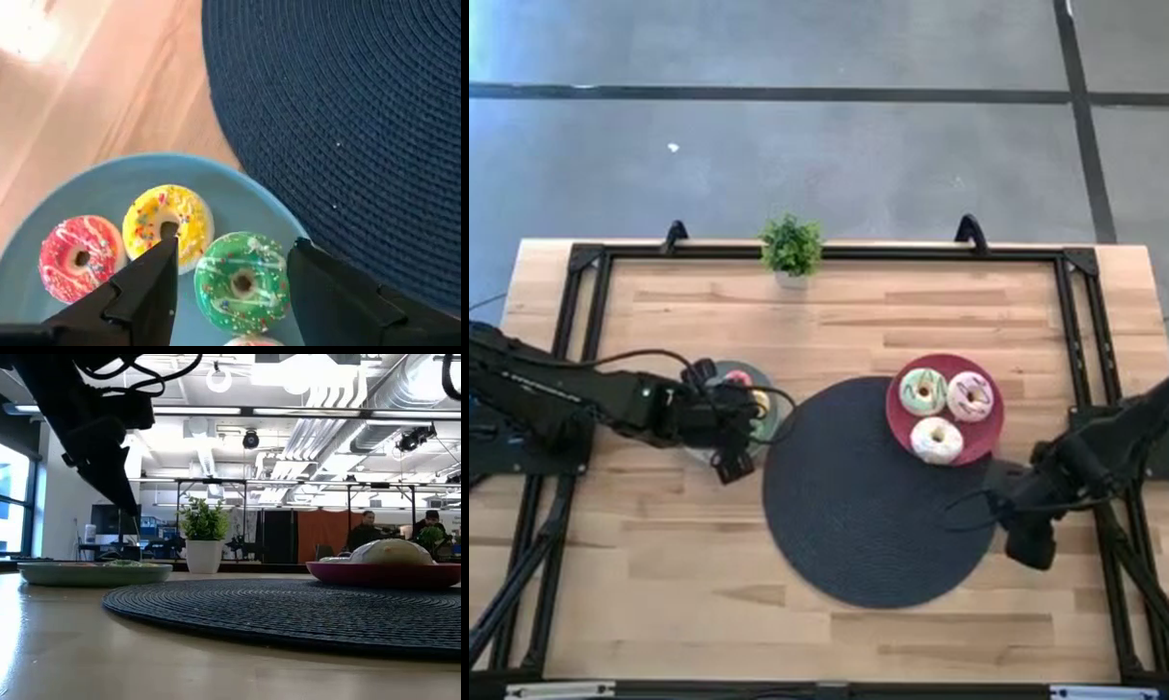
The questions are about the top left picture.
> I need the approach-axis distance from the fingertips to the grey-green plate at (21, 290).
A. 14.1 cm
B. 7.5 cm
B.
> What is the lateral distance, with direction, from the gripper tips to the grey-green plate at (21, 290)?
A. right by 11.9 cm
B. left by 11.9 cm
B.
